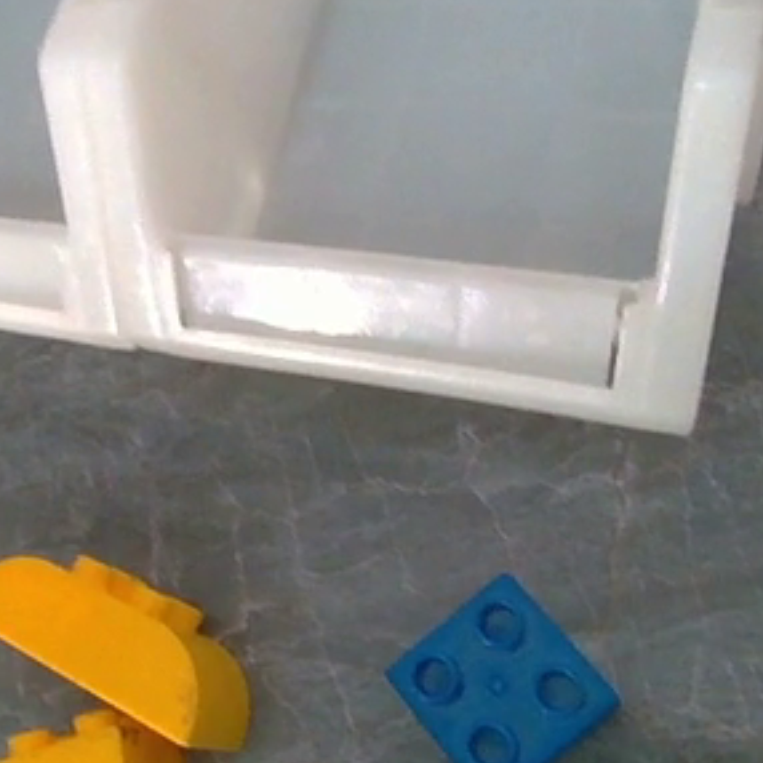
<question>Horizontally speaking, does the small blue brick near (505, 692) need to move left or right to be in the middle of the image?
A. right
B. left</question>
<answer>B. left</answer>
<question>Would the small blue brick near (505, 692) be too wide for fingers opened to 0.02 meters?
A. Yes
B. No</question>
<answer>A. Yes</answer>
